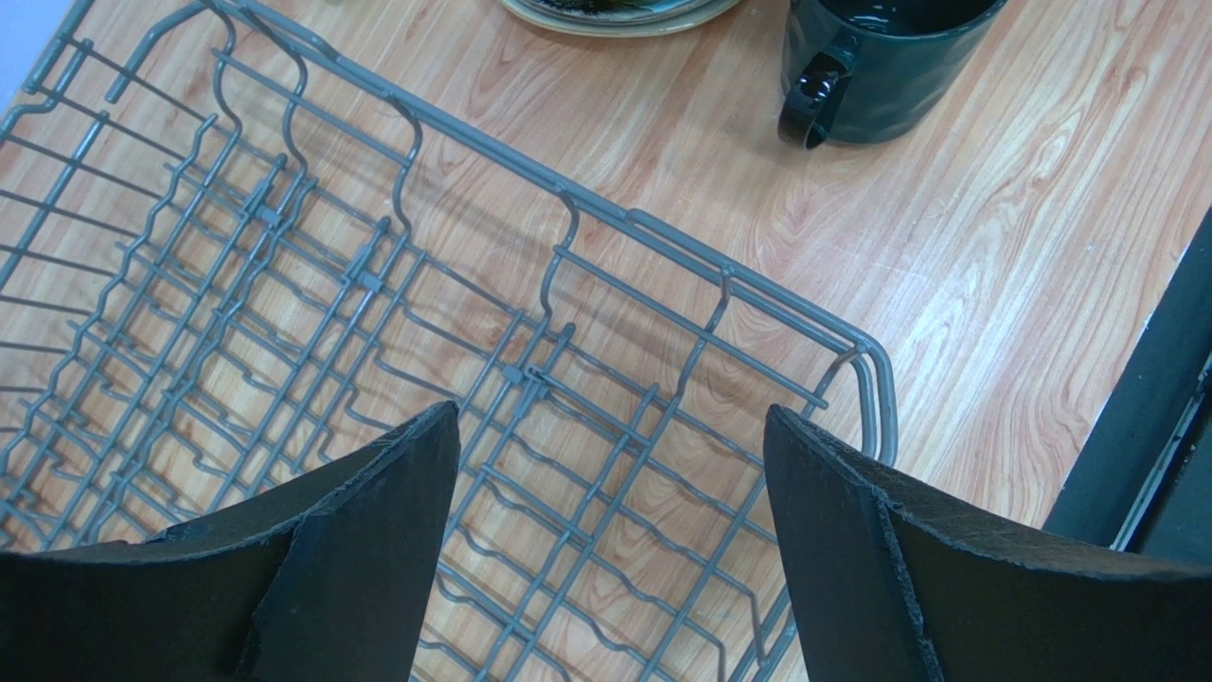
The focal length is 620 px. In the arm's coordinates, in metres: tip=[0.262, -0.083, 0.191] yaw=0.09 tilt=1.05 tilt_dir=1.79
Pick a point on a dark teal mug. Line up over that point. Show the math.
Dark teal mug: pixel (877, 53)
Where the gripper would land: (685, 437)
Gap right in the image ≈ 0.087 m
Gap up in the image ≈ 0.152 m
Image right, in the arm's axes = (cos(yaw), sin(yaw)) = (cos(0.09), sin(0.09)) = (0.996, 0.090)
Image up, in the arm's axes = (-sin(yaw), cos(yaw)) = (-0.090, 0.996)
Move = gap right * image right + gap up * image up = 0.087 * (0.996, 0.090) + 0.152 * (-0.090, 0.996) = (0.073, 0.159) m
Target = tip + move = (0.262, -0.083) + (0.073, 0.159) = (0.335, 0.076) m
Length of the move = sqrt(0.073^2 + 0.159^2) = 0.175 m
Lined up to begin with (within 0.02 m)? 0.175 >= 0.02, so no
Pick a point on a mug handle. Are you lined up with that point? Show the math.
Mug handle: pixel (822, 74)
Where the gripper would land: (685, 437)
Gap right in the image ≈ 0.066 m
Gap up in the image ≈ 0.149 m
Image right, in the arm's axes = (cos(yaw), sin(yaw)) = (cos(0.09), sin(0.09)) = (0.996, 0.090)
Image up, in the arm's axes = (-sin(yaw), cos(yaw)) = (-0.090, 0.996)
Move = gap right * image right + gap up * image up = 0.066 * (0.996, 0.090) + 0.149 * (-0.090, 0.996) = (0.052, 0.154) m
Target = tip + move = (0.262, -0.083) + (0.052, 0.154) = (0.314, 0.071) m
Length of the move = sqrt(0.052^2 + 0.154^2) = 0.163 m
Lined up (within 0.02 m)? 0.163 >= 0.02, so no
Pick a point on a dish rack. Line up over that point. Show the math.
Dish rack: pixel (288, 273)
Where the gripper would land: (685, 437)
Gap right in the image ≈ -0.245 m
Gap up in the image ≈ 0.097 m
Image right, in the arm's axes = (cos(yaw), sin(yaw)) = (cos(0.09), sin(0.09)) = (0.996, 0.090)
Image up, in the arm's axes = (-sin(yaw), cos(yaw)) = (-0.090, 0.996)
Move = gap right * image right + gap up * image up = -0.245 * (0.996, 0.090) + 0.097 * (-0.090, 0.996) = (-0.253, 0.075) m
Target = tip + move = (0.262, -0.083) + (-0.253, 0.075) = (0.009, -0.008) m
Length of the move = sqrt((-0.253)^2 + 0.075^2) = 0.264 m
Lined up to begin with (within 0.02 m)? 0.264 >= 0.02, so no
